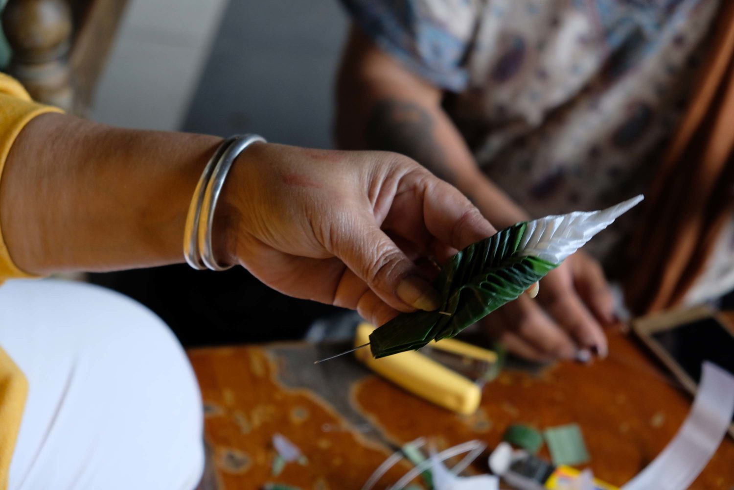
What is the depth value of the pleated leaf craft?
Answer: 0.421 meters
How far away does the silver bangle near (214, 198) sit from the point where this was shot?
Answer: 0.488 meters
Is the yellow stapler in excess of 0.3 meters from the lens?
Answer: Yes
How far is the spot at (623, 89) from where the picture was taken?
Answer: 0.854 meters
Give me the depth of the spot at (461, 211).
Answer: 0.487 meters
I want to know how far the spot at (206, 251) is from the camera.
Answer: 0.504 meters
